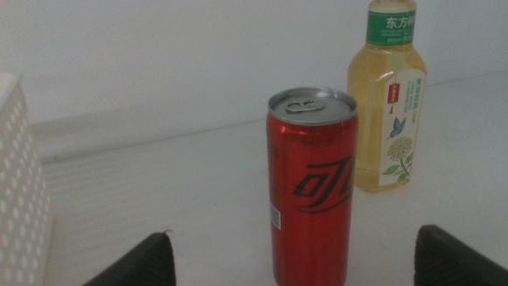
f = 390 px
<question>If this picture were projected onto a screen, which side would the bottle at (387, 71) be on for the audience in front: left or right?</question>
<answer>Right.</answer>
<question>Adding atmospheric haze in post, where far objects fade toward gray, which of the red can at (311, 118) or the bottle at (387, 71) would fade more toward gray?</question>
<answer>The bottle.</answer>
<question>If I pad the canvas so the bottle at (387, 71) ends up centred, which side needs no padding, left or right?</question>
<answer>Left.</answer>
